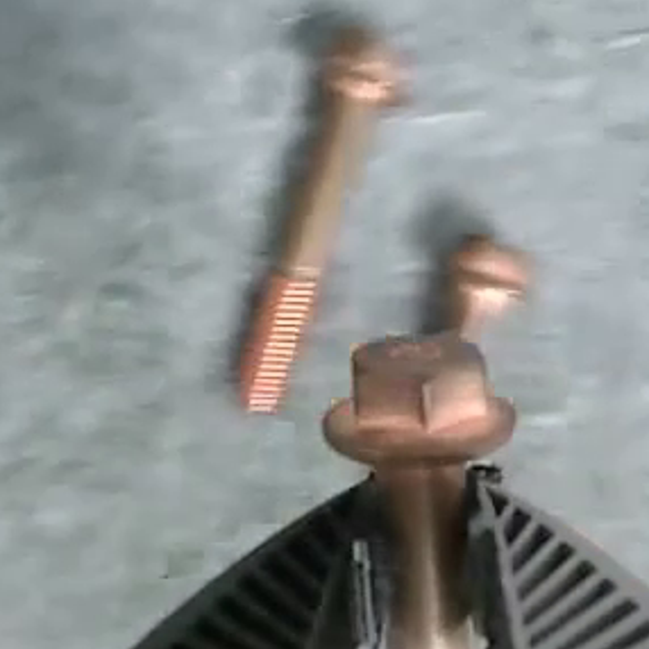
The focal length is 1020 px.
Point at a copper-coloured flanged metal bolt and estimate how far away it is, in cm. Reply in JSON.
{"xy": [486, 271], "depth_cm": 20.4}
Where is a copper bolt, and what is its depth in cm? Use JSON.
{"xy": [359, 71], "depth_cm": 19.7}
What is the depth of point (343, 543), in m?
0.119
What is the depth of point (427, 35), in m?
0.211
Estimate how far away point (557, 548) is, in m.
0.113
